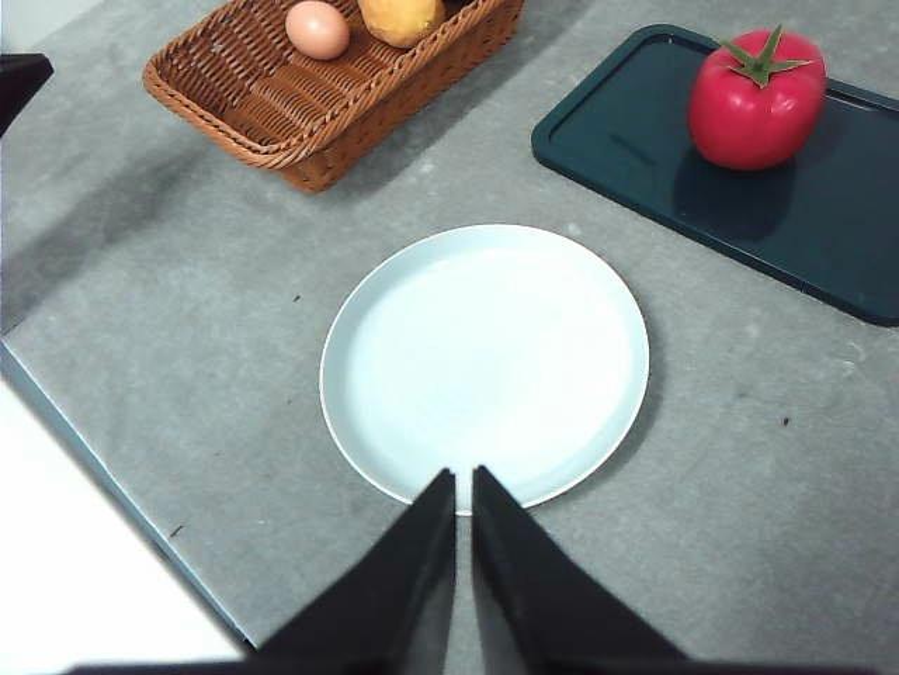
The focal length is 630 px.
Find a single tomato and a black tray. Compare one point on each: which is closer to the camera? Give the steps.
Single tomato: pixel (755, 99), depth ~ 35.8 cm
Black tray: pixel (632, 141), depth ~ 44.0 cm
Depths: 35.8 < 44.0
Closer: single tomato
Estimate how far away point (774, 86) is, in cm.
35.7
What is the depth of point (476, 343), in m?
0.378
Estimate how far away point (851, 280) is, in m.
0.353
